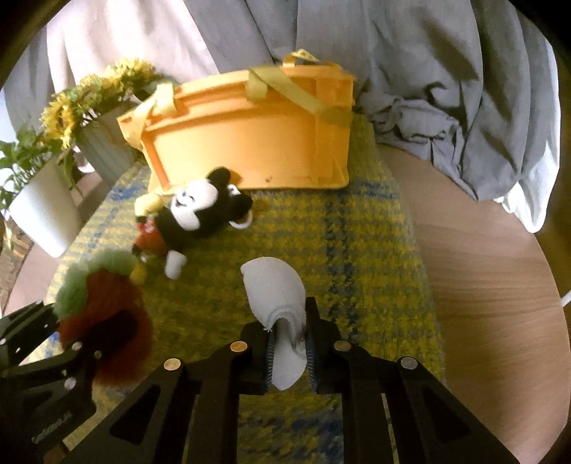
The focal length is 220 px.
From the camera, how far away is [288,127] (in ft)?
0.68

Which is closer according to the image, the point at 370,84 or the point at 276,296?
the point at 276,296

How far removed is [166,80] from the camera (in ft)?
0.99

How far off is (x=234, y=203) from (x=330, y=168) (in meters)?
0.12

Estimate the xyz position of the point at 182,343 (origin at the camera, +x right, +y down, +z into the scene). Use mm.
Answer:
(-87, 80, 152)

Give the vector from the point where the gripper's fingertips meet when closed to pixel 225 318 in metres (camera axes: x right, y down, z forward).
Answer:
(-0.053, 0.023, 0.038)

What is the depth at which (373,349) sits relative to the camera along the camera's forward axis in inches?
5.61

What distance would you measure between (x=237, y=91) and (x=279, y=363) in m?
0.22

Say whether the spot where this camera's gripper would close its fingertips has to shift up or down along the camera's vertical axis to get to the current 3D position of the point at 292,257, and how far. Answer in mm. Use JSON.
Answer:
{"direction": "up", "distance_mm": 25}

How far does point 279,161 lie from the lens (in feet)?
0.80

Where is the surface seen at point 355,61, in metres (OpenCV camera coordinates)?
(0.116, -0.320, 0.270)

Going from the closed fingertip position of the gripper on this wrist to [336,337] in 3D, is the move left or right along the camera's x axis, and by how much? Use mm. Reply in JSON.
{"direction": "right", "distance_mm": 17}

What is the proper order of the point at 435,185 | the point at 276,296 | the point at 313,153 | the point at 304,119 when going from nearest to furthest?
the point at 276,296
the point at 304,119
the point at 313,153
the point at 435,185

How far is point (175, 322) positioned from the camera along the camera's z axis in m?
0.16

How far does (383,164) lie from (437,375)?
0.30 m

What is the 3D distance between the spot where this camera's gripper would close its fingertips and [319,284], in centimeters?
5.9

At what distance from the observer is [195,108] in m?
0.19

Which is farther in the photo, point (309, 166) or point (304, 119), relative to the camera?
point (309, 166)

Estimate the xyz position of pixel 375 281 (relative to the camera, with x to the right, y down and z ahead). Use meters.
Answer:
(0.076, 0.032, 0.180)

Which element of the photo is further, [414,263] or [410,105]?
[410,105]

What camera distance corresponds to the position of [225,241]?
0.726ft

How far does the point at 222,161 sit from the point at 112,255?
181 mm

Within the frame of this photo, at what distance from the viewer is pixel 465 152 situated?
264mm

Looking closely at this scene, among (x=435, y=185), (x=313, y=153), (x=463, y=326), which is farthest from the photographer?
(x=435, y=185)

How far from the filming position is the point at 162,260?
0.21 metres

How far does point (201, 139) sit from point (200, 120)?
0.087ft

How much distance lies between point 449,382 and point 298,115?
0.918ft
